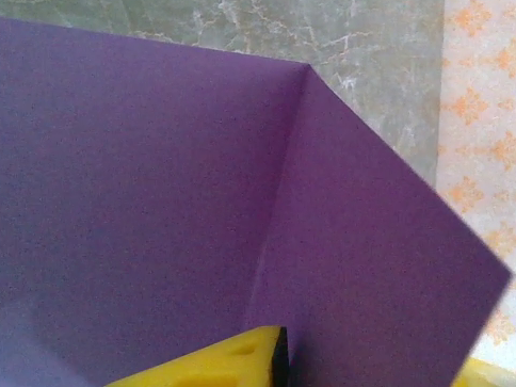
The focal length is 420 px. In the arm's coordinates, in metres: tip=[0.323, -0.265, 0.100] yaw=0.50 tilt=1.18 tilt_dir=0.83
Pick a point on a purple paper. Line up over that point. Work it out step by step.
Purple paper: pixel (183, 196)
Where the gripper would land: (97, 295)
Error right in the picture: about 0.022 m
Error up in the picture: about 0.028 m
Picture right, in the arm's axes = (cos(yaw), sin(yaw)) = (cos(0.50), sin(0.50)) = (0.878, 0.479)
Picture up, in the arm's axes = (-sin(yaw), cos(yaw)) = (-0.479, 0.878)
Move = error right * picture right + error up * picture up = 0.022 * (0.878, 0.479) + 0.028 * (-0.479, 0.878) = (0.006, 0.035) m
New position = tip + move = (0.323, -0.265) + (0.006, 0.035) = (0.329, -0.230) m
Distance to move = sqrt(0.006^2 + 0.035^2) = 0.036 m
Lined up before moving (within 0.02 m)? 0.036 >= 0.02, so no
